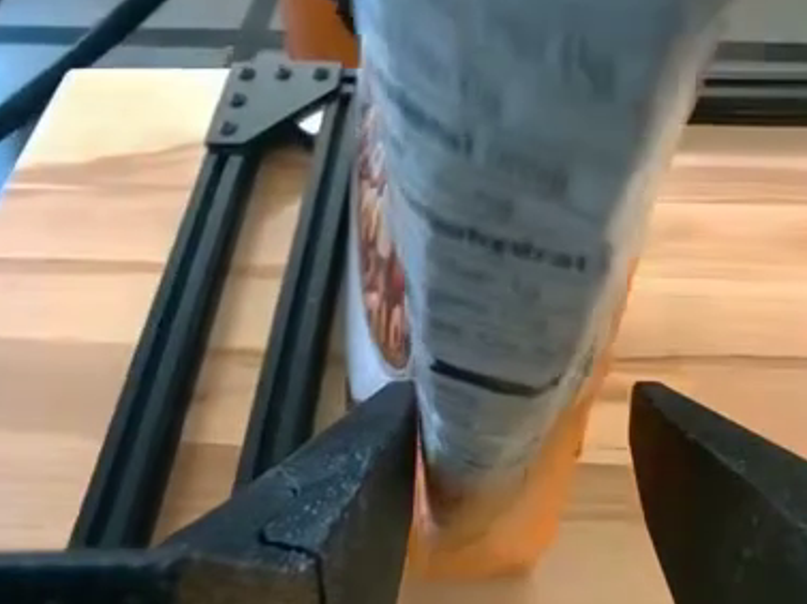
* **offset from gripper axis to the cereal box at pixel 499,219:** 0.01 meters to the left, 0.04 meters up
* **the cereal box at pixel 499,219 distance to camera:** 0.07 meters
